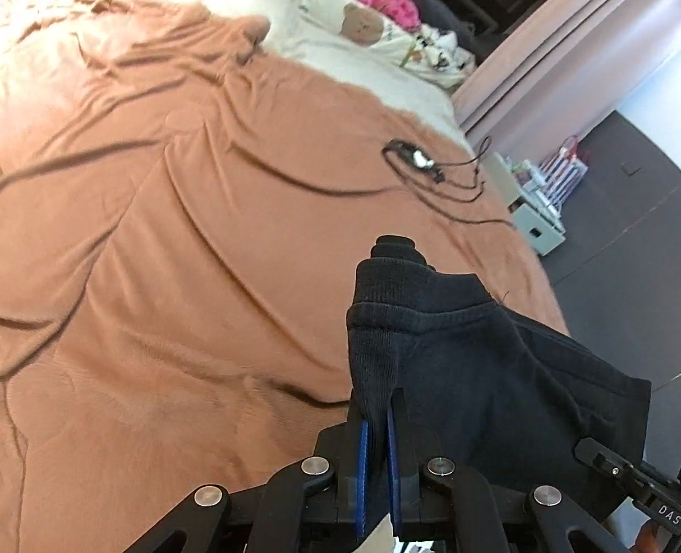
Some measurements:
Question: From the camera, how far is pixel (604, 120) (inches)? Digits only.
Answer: 55.0

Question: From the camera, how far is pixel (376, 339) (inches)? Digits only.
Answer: 4.8

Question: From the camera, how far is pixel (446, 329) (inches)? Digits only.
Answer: 5.7

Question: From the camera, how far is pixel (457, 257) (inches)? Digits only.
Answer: 20.6

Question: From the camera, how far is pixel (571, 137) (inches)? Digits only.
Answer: 55.2

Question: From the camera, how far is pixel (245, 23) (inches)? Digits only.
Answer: 21.2

